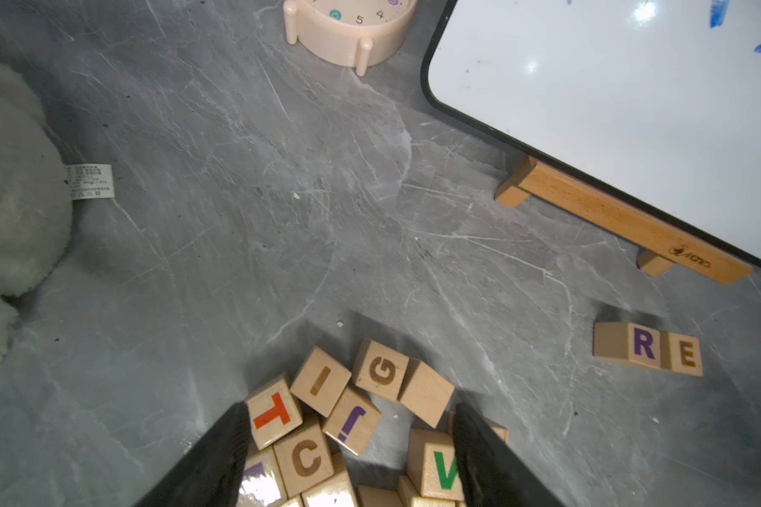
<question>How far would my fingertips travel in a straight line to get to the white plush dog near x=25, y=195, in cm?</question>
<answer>roughly 22.3 cm</answer>
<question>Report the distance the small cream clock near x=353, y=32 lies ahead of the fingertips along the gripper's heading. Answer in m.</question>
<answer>About 0.228 m, forward only.</answer>
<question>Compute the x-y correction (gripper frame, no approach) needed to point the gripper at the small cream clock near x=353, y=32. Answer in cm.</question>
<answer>Move 0.2 cm left and 13.7 cm up.</answer>
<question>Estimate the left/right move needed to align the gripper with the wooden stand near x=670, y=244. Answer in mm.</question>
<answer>Approximately 246 mm right.</answer>
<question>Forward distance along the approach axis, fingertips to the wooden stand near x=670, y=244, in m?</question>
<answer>0.139 m in the pointing direction.</answer>
